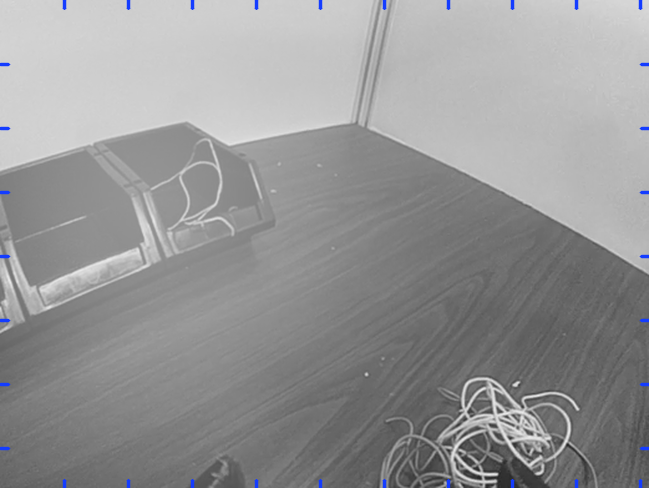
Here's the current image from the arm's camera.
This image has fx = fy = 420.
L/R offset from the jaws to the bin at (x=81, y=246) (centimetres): left by 28.5
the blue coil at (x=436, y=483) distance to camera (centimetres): 23.1
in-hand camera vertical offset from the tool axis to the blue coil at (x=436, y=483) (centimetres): down by 13.1
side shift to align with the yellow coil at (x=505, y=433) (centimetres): right by 9.0
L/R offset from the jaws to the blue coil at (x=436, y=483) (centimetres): right by 4.2
